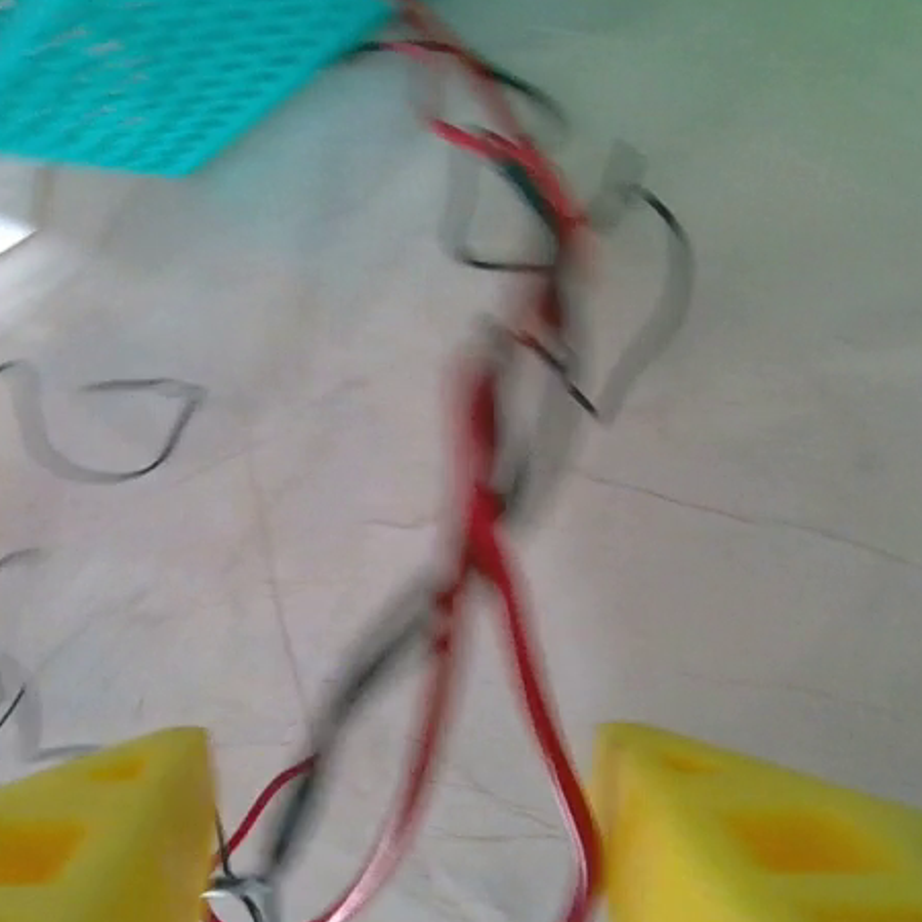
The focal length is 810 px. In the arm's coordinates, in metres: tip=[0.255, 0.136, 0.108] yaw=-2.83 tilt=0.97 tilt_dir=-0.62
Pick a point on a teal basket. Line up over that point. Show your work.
Teal basket: pixel (130, 70)
Spot straight below the gripper: (714, 725)
Gap right in the image ~ -0.136 m
Gap up in the image ~ 0.198 m
Image right, in the arm's axes = (cos(yaw), sin(yaw)) = (cos(-2.83), sin(-2.83)) = (-0.952, -0.307)
Image up, in the arm's axes = (-sin(yaw), cos(yaw)) = (0.307, -0.952)
Move = gap right * image right + gap up * image up = -0.136 * (-0.952, -0.307) + 0.198 * (0.307, -0.952) = (0.190, -0.147) m
New position = tip + move = (0.255, 0.136) + (0.190, -0.147) = (0.445, -0.011) m
Length of the move = sqrt(0.190**2 + (-0.147)**2) = 0.240 m
Lined up before the move (within 0.02 m)? 0.240 >= 0.02, so no
